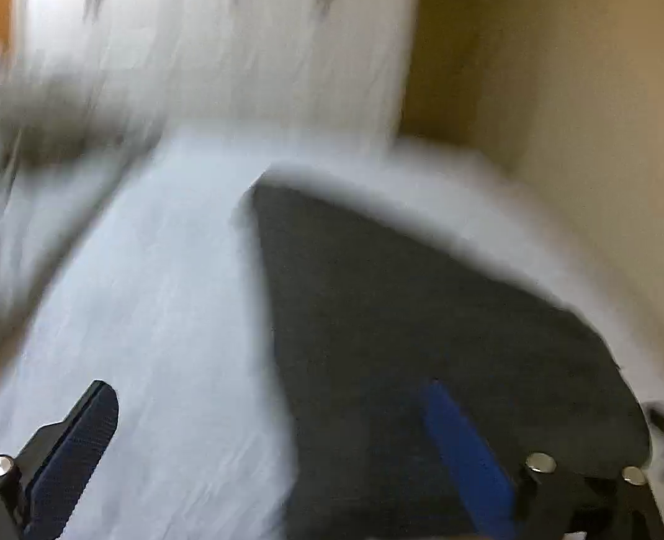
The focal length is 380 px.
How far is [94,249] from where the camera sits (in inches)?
25.20

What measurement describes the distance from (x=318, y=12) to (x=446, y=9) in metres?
1.986

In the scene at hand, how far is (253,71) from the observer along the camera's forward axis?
5.878 ft

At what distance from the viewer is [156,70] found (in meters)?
1.695

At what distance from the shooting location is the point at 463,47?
3195 mm

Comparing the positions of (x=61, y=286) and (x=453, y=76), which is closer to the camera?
(x=61, y=286)

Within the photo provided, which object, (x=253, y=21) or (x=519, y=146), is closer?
(x=253, y=21)

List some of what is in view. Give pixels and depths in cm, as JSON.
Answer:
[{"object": "white bed", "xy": [172, 357], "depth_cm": 45.9}]

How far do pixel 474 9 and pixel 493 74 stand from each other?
2.546 ft

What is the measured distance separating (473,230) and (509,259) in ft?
0.485

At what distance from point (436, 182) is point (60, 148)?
4.027 feet

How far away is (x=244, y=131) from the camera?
1.960 metres

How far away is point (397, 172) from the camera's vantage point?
4.451 feet

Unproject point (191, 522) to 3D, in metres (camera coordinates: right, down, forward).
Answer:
(-0.121, 0.236, 0.281)

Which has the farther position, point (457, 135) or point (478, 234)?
point (457, 135)

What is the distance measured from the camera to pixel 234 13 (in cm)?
160.3

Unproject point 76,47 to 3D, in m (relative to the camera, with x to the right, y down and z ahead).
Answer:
(-1.365, -1.277, 1.511)

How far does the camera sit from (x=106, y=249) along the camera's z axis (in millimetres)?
649
